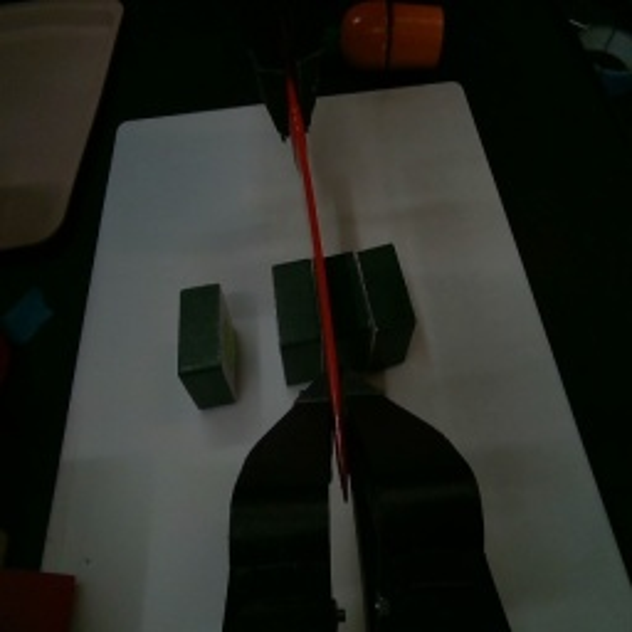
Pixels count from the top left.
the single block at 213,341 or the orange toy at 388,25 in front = the single block
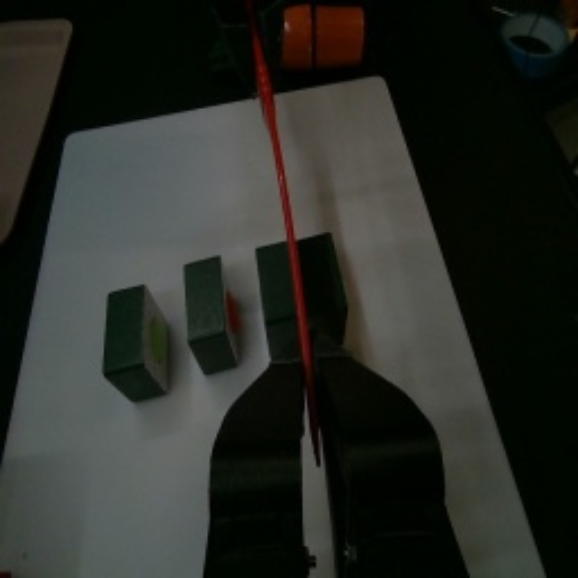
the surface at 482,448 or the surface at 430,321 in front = the surface at 482,448
